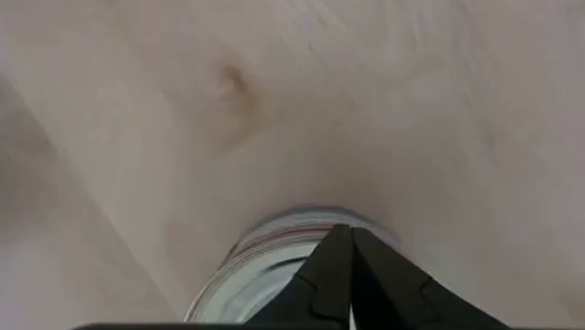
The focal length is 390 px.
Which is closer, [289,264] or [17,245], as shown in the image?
[289,264]

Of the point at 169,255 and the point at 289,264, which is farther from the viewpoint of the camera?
the point at 169,255

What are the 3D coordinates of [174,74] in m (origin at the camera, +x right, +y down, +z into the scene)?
(-0.043, -0.033, 0.145)

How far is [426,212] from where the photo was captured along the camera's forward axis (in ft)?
0.49

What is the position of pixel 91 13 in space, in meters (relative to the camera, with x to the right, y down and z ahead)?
(-0.071, -0.053, 0.143)

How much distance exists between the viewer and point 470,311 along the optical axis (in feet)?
0.20

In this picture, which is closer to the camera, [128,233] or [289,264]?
[289,264]

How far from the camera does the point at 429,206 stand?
14.9 cm

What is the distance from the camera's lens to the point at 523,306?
6.14 inches

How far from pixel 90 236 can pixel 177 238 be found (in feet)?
0.12

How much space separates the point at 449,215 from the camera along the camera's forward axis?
150 millimetres

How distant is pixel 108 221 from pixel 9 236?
0.04 metres

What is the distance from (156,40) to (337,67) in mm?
66

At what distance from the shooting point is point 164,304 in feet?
0.54

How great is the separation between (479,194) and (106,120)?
5.69 inches

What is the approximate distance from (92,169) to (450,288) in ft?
0.49

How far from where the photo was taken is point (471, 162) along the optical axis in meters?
0.14

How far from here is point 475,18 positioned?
0.14 meters

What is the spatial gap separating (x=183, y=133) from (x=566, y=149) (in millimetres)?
146

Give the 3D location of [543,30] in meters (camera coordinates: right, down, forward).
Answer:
(0.090, -0.048, 0.134)

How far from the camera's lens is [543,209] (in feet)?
0.48
